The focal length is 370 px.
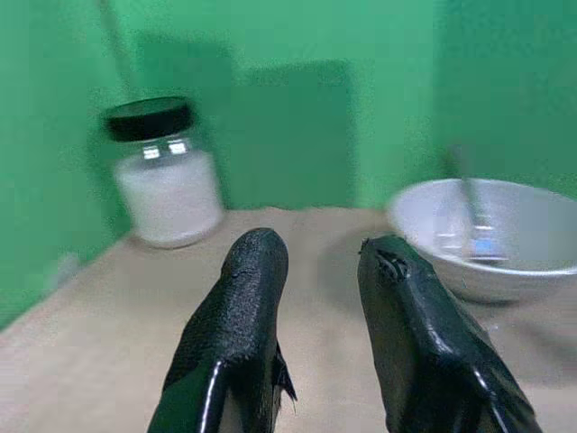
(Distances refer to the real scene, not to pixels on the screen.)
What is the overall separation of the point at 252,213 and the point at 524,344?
0.314 meters

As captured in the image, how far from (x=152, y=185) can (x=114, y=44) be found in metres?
0.182

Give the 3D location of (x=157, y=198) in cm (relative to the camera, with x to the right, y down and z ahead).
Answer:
(-14.6, -2.0, 39.3)

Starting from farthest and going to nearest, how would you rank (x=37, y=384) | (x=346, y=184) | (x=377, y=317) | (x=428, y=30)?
(x=346, y=184) > (x=428, y=30) > (x=37, y=384) > (x=377, y=317)

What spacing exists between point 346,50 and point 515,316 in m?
0.290

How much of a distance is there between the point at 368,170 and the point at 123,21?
0.327 metres

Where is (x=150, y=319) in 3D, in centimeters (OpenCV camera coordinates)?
(-12.7, 9.1, 32.5)

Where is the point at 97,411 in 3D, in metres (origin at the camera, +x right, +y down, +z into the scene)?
(-0.136, 0.135, 0.254)

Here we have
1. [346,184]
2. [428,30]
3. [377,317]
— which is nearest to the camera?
[377,317]

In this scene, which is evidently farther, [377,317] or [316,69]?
[316,69]

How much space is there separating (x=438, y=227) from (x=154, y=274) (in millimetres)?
286

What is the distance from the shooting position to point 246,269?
76 mm

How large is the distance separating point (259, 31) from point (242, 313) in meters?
0.388

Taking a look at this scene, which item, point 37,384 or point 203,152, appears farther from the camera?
point 203,152

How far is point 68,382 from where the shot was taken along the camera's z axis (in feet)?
0.910

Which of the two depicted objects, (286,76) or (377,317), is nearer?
(377,317)

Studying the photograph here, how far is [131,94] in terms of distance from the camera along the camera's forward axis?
1.468 feet

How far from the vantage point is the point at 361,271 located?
10.1 centimetres

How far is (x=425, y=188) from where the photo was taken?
35.6 cm

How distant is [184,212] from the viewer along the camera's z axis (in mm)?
407

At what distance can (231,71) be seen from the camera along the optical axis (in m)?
0.412

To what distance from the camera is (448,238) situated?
34.6 centimetres

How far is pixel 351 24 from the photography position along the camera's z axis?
0.366 meters
